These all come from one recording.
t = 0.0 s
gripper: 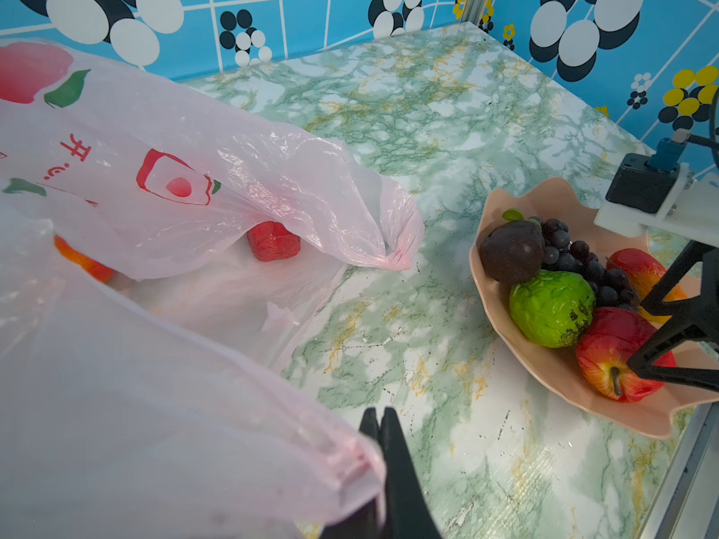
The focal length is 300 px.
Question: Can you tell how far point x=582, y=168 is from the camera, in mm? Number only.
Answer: 465

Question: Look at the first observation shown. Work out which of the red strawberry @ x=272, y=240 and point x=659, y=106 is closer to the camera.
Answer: red strawberry @ x=272, y=240

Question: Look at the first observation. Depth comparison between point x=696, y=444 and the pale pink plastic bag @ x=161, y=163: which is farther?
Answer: point x=696, y=444

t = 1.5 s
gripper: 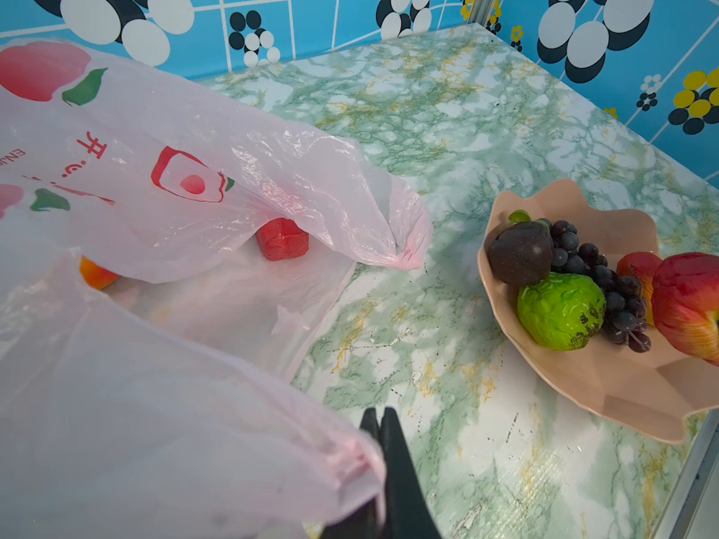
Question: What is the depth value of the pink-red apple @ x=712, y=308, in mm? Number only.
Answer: 176

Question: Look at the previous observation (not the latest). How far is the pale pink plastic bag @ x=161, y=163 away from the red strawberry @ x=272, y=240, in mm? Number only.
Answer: 106

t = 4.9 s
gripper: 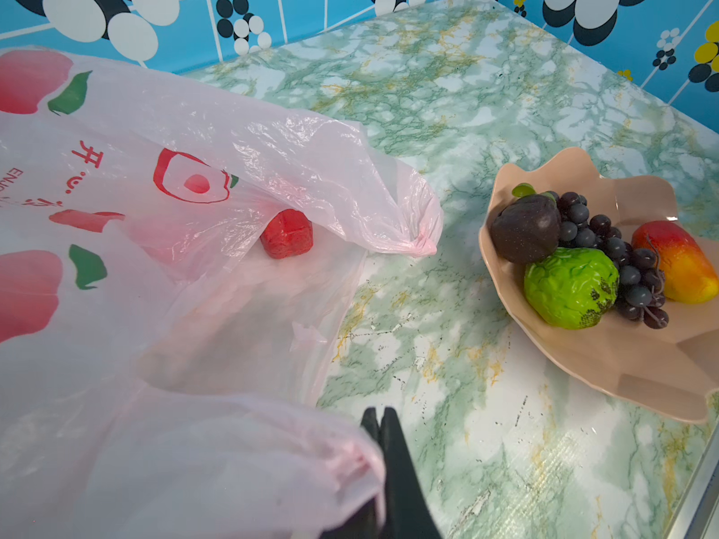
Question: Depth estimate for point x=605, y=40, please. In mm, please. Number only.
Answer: 542

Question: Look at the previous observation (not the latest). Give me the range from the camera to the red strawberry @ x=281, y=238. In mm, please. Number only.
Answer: 298

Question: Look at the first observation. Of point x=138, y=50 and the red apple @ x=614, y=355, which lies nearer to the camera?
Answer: red apple @ x=614, y=355

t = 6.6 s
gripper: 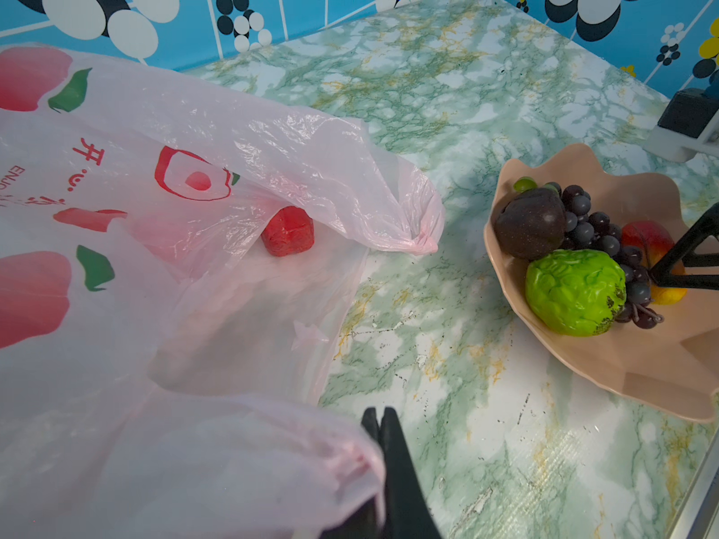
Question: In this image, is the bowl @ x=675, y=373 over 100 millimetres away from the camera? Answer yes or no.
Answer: yes

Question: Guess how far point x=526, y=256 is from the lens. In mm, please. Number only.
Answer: 259

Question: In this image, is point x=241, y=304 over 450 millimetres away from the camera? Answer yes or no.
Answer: no

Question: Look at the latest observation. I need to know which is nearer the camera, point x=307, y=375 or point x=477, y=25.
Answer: point x=307, y=375

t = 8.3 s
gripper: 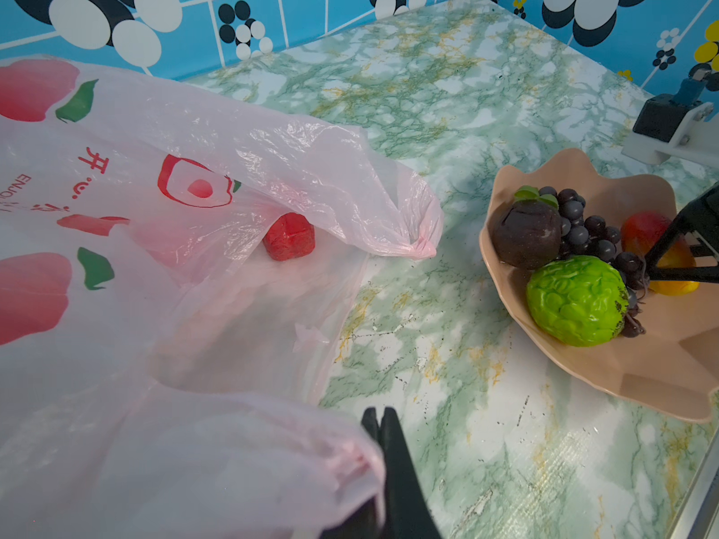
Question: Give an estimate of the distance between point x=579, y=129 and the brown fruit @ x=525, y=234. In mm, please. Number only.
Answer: 325

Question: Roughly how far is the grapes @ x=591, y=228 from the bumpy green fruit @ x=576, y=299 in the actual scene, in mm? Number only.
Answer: 108

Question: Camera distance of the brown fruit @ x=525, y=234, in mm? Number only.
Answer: 249

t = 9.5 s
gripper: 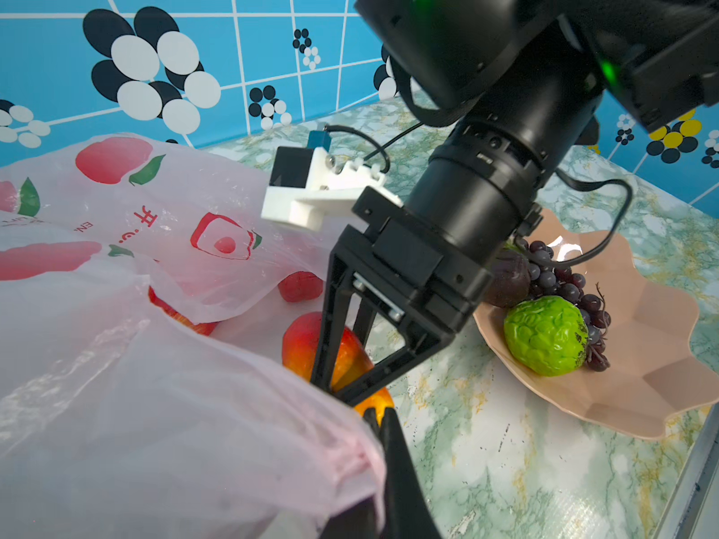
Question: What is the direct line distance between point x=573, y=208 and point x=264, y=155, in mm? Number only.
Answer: 537

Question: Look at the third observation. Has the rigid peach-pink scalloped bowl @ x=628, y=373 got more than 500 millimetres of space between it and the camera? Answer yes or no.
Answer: no

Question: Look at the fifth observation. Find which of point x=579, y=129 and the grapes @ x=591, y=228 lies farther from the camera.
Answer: point x=579, y=129

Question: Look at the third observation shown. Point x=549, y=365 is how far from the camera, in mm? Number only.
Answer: 278

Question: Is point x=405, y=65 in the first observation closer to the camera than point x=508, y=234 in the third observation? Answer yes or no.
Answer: no

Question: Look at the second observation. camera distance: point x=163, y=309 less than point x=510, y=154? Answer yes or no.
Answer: yes

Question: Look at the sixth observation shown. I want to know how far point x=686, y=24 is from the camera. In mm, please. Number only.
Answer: 85

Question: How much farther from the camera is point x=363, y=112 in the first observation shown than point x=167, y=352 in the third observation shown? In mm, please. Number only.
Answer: 193

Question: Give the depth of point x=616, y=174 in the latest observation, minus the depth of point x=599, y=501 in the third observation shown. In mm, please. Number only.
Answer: 319

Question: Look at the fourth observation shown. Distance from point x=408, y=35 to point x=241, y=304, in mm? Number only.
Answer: 523

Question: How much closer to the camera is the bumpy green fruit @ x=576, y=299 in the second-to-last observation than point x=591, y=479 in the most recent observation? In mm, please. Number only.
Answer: 41

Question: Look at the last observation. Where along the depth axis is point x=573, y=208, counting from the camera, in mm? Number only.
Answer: 488

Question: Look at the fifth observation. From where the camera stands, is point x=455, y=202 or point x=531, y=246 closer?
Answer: point x=531, y=246

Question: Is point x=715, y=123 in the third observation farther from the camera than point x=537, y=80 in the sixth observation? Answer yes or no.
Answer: yes

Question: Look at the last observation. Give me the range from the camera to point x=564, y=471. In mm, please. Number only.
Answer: 274

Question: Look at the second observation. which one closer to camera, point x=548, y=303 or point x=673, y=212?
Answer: point x=548, y=303

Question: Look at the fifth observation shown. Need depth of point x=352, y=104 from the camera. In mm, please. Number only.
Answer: 441

